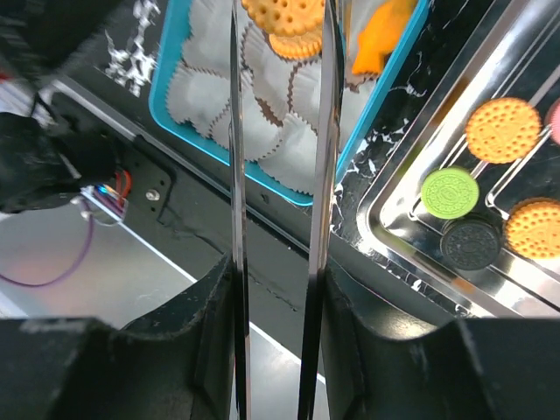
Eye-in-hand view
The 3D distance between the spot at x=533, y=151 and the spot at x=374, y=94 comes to 13.5 cm.
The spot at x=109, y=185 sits 43.3 cm from the camera.
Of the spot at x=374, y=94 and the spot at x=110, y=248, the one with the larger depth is the spot at x=110, y=248.
